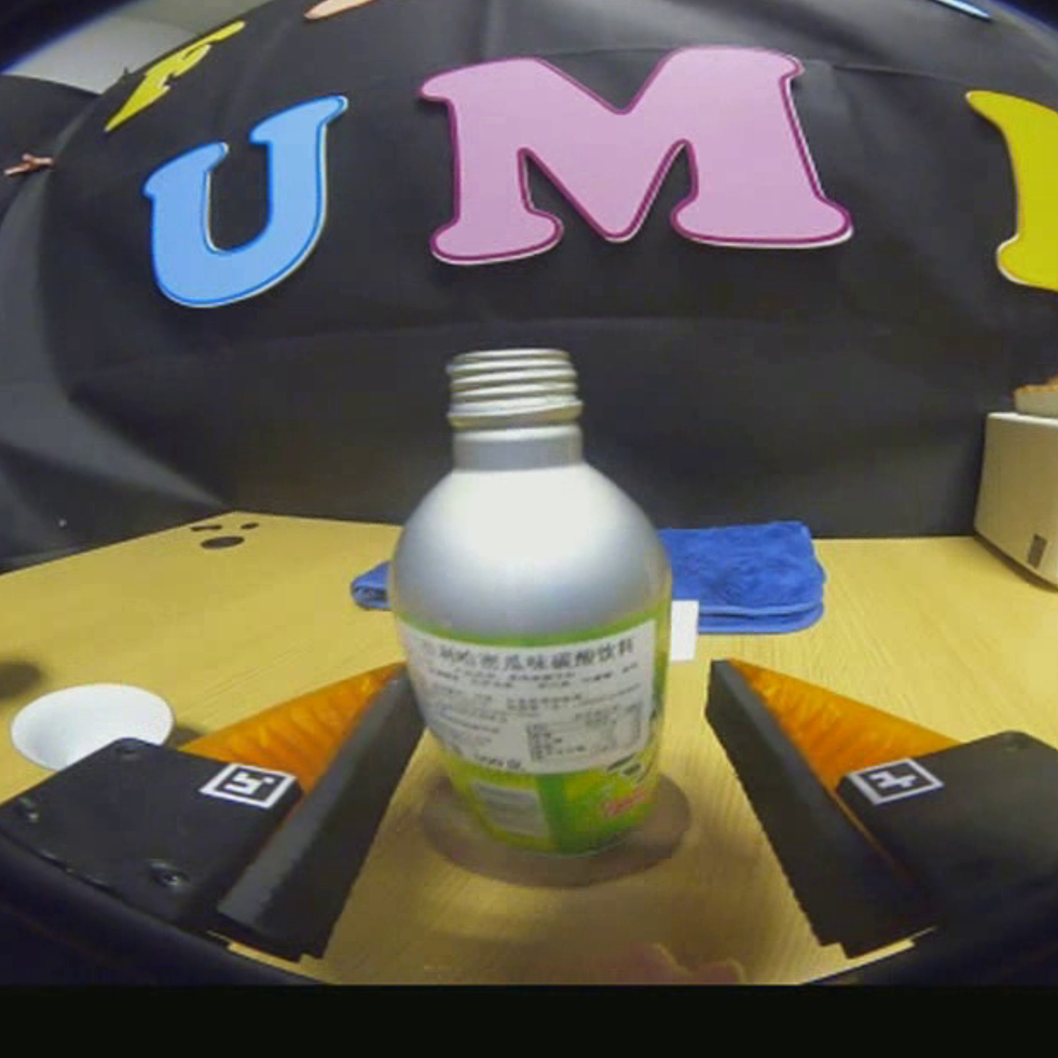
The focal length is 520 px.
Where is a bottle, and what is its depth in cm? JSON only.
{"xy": [528, 577], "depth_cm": 10.0}
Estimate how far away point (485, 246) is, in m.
0.391
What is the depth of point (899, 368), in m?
0.375
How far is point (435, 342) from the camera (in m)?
0.445
